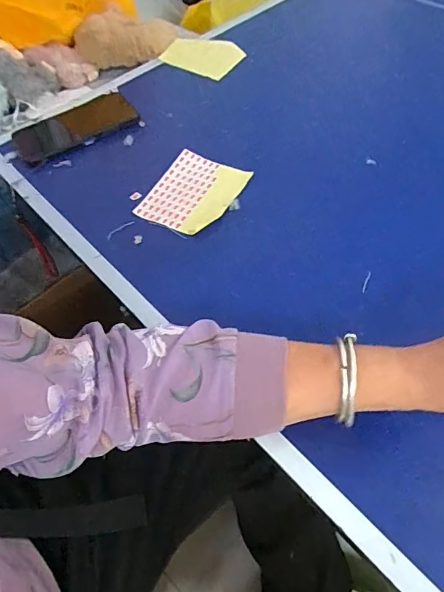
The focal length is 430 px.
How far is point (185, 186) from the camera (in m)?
0.514
